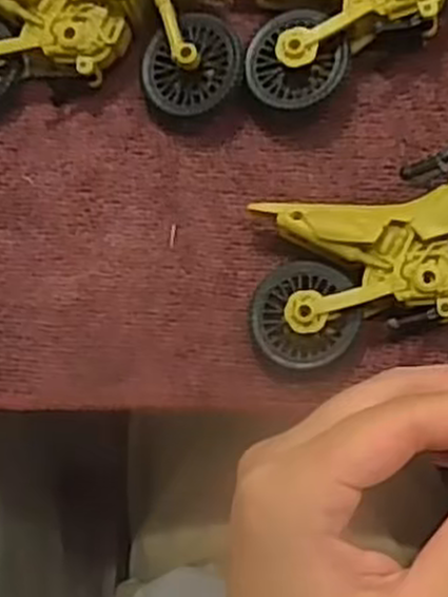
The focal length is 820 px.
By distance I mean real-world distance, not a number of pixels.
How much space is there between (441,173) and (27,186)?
0.485 feet

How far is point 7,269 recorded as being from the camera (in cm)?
30.7

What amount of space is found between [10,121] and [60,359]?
0.304ft

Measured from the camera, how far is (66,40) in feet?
1.001

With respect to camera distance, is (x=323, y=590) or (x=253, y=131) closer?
(x=323, y=590)

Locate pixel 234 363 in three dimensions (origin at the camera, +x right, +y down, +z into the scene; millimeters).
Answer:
(4, 23, 286)

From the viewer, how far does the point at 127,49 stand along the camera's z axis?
1.028ft

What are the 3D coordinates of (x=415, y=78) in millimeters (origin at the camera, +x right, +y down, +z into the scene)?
(68, -76, 302)

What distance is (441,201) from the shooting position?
0.889ft

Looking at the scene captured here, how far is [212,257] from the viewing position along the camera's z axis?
0.974 ft

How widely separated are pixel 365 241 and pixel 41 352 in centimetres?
12.1

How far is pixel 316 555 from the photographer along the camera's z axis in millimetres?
192

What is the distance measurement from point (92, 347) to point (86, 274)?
2.7 cm

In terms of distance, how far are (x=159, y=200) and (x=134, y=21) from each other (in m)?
0.063

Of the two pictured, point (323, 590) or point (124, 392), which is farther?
point (124, 392)

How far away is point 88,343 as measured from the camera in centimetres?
29.5

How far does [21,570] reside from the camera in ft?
1.499

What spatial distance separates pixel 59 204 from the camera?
308 millimetres

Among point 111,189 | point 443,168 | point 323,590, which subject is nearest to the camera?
point 323,590

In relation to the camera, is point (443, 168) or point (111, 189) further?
point (111, 189)

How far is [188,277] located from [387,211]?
7.3cm

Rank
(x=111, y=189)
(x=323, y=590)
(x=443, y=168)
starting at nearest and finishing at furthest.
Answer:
1. (x=323, y=590)
2. (x=443, y=168)
3. (x=111, y=189)

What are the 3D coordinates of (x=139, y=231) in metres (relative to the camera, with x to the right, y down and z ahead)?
(-0.030, -0.023, 0.303)
